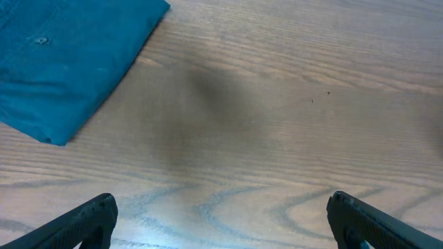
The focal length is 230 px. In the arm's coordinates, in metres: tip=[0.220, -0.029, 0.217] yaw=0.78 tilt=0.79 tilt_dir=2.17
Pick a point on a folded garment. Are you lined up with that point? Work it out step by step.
Folded garment: pixel (76, 59)
Where the gripper would land if it went straight down: (192, 199)
Offset right in the picture ~ -0.166 m
Offset up in the picture ~ 0.179 m
Picture right, in the arm's axes = (cos(yaw), sin(yaw)) = (cos(0.78), sin(0.78)) = (0.711, 0.703)
Picture up, in the arm's axes = (-sin(yaw), cos(yaw)) = (-0.703, 0.711)
Move = offset right * picture right + offset up * picture up = -0.166 * (0.711, 0.703) + 0.179 * (-0.703, 0.711) = (-0.244, 0.011) m
Goal = tip + move = (0.220, -0.029) + (-0.244, 0.011) = (-0.024, -0.018) m
Length of the move = sqrt((-0.244)**2 + 0.011**2) = 0.244 m
Lined up (within 0.02 m)? 0.244 >= 0.02, so no
